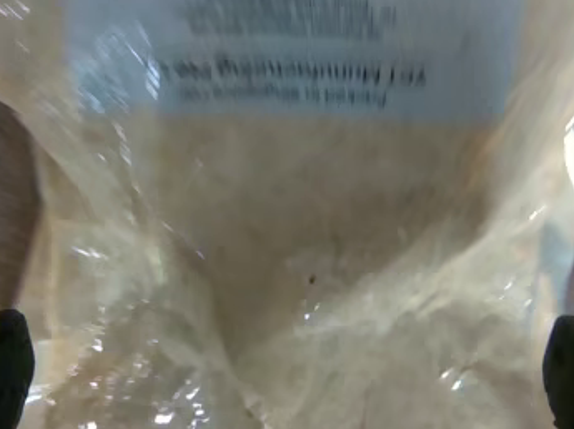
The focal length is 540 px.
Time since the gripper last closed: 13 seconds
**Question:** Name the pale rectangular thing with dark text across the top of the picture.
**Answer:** a printed label

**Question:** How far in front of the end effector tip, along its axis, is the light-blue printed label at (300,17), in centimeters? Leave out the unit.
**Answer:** 4.6

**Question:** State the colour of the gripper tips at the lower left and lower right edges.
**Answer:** black

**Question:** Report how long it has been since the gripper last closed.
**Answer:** 13 seconds

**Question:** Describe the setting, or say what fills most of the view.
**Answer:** A close-up of shiny, wrinkled clear plastic over something beige fills most of the view, and the surface beneath isn't clear.

